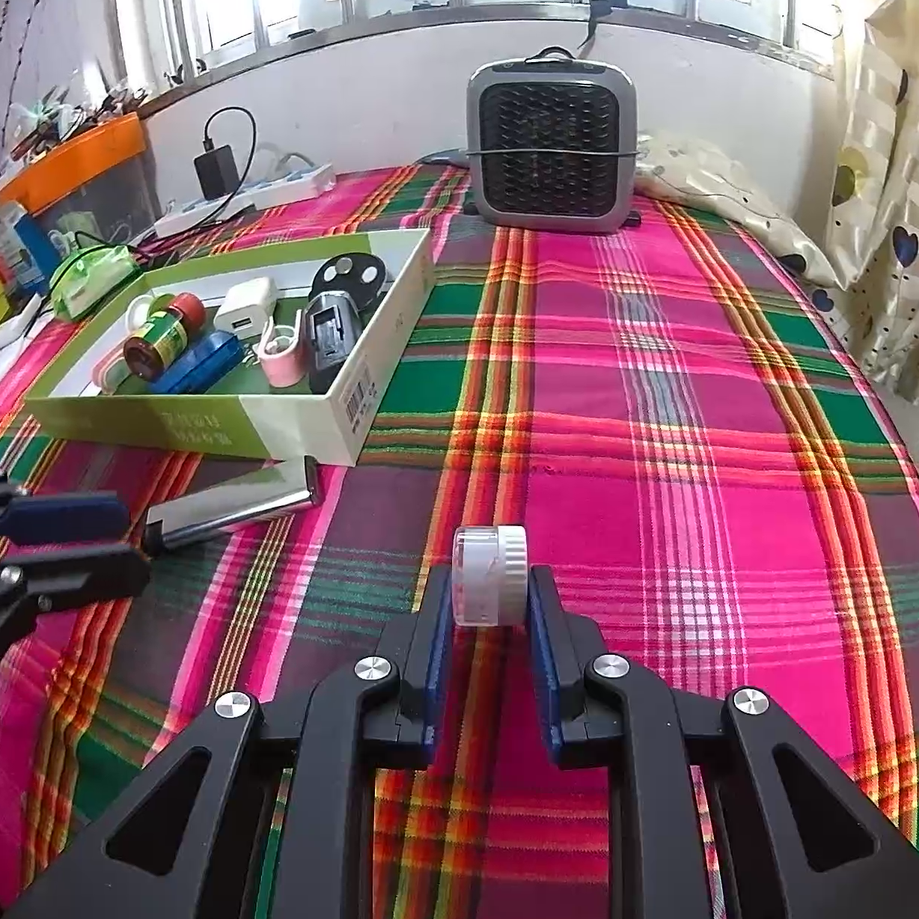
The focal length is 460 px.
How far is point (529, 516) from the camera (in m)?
0.152
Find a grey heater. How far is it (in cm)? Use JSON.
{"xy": [548, 158], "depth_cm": 25.9}
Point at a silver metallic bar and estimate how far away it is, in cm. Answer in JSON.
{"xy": [234, 508], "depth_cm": 15.2}
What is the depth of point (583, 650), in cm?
8.6
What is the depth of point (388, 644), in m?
0.089
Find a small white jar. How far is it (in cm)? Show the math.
Position in the image: (491, 575)
Opposite edges: (489, 527), (489, 626)
Apparent size = 626 - 527 = 99 px
Physical size: about 2.6 cm
Distance = focal length * physical size / apparent size = 460 * 2.6 / 99 = 12.1 cm
